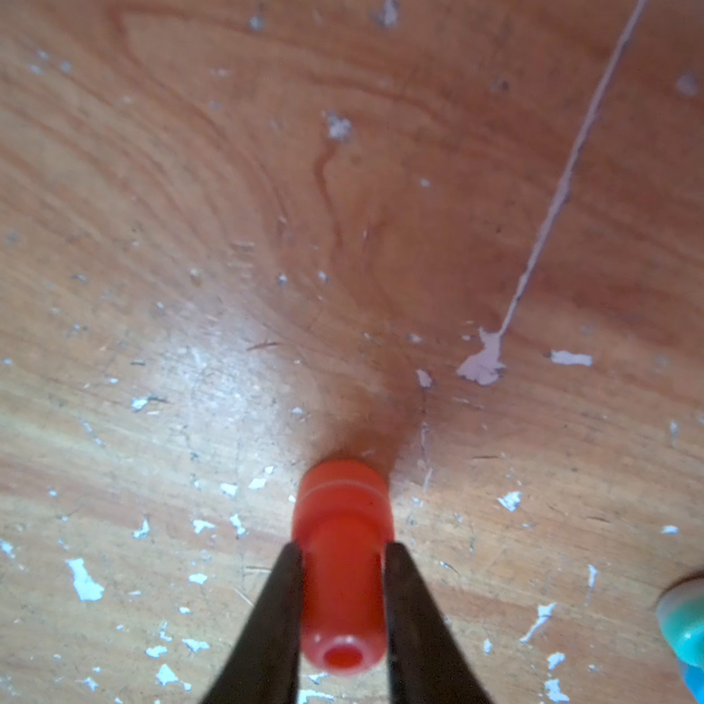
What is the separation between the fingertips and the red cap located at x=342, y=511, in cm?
1.4 cm
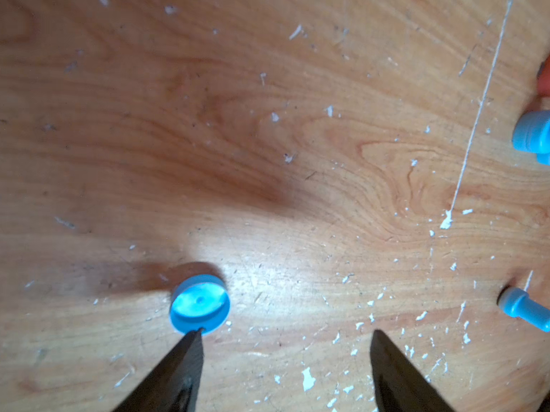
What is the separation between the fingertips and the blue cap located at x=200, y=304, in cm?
4.3 cm
